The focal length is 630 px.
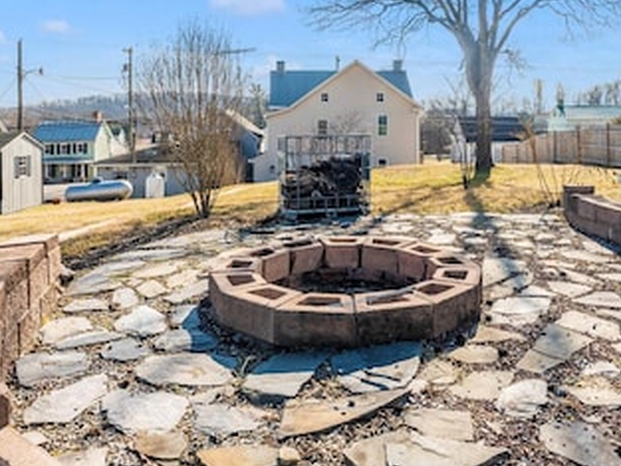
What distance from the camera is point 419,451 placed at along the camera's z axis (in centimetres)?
208

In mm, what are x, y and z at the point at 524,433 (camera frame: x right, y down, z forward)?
(765, 713, 2157)

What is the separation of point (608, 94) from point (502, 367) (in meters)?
68.7

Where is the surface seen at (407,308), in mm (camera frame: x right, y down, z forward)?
(493, 378, 3093)

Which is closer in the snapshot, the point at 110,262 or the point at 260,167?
the point at 110,262

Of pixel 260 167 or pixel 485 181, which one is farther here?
pixel 260 167

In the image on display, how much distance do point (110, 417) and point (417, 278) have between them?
2.23m

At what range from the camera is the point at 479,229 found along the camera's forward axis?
21.4ft

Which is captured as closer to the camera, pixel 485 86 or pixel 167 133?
pixel 167 133

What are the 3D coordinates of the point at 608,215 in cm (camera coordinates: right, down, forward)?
(282, -17, 570)

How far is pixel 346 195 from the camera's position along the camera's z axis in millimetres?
7639

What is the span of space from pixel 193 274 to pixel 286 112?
26.7 meters

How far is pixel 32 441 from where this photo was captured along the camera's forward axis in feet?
7.41

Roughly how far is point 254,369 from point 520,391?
3.89ft

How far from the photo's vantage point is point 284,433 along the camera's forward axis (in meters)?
2.28

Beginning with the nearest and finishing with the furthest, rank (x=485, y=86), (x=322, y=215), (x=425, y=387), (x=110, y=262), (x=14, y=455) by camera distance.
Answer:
(x=14, y=455) → (x=425, y=387) → (x=110, y=262) → (x=322, y=215) → (x=485, y=86)

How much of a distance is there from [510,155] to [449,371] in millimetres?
34966

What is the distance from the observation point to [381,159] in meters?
31.5

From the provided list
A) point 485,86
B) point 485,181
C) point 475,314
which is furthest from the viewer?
point 485,86

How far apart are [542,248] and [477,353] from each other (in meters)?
2.76

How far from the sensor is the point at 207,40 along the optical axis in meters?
9.13

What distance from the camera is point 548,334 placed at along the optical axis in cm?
319

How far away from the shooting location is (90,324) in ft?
12.0
